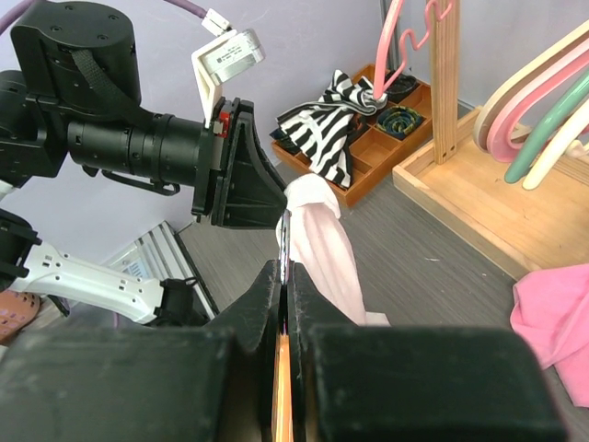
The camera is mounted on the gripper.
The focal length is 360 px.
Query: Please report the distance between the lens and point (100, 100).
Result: The depth of point (100, 100) is 247 millimetres.
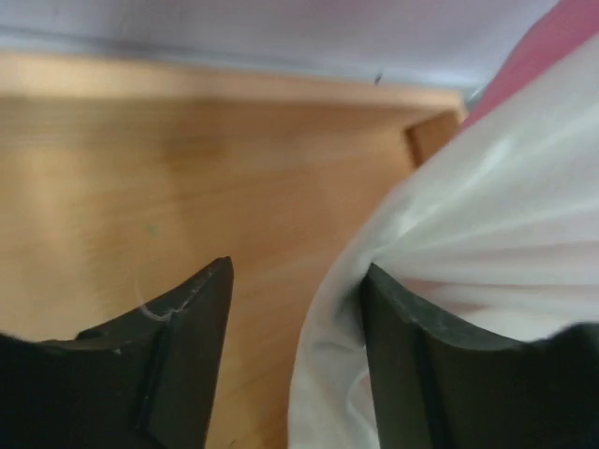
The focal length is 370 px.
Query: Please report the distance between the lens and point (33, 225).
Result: The depth of point (33, 225) is 142 millimetres.
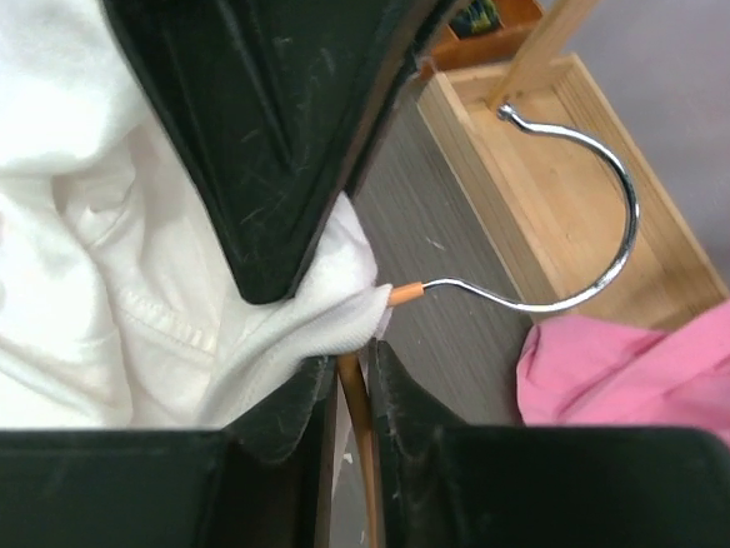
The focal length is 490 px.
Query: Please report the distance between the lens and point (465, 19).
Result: The depth of point (465, 19) is 621 millimetres.
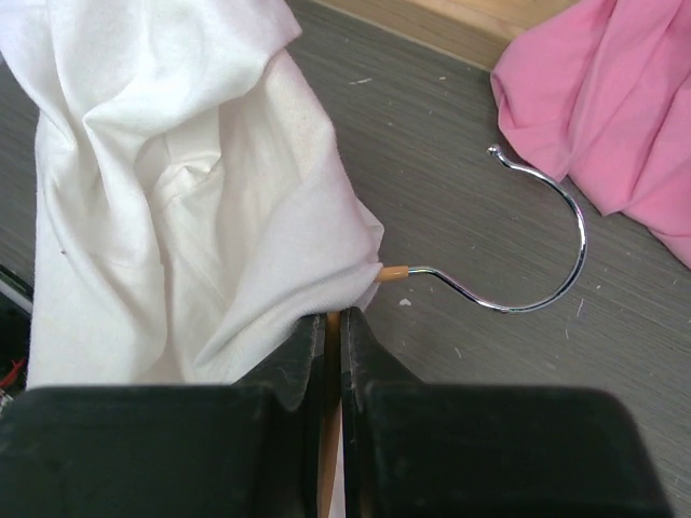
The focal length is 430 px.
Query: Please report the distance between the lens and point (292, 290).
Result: The depth of point (292, 290) is 124 millimetres.
